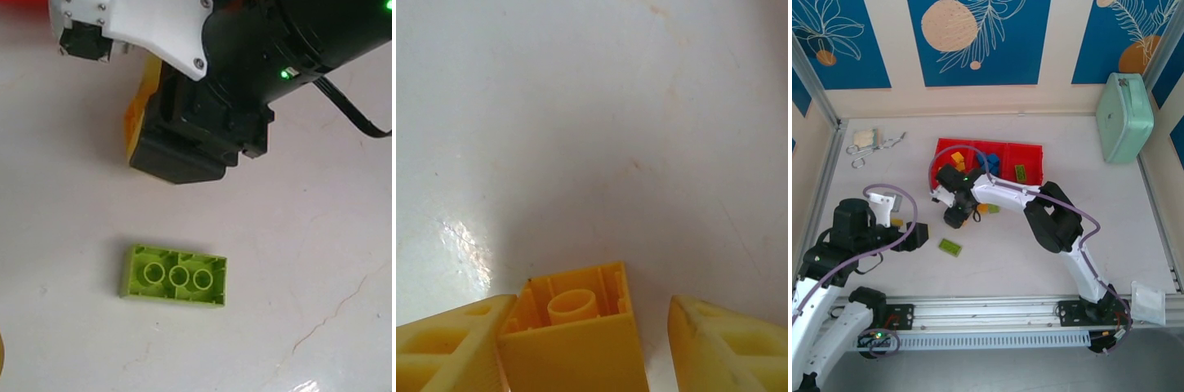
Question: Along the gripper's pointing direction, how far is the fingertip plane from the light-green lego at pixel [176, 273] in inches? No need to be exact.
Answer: 6 inches ahead.

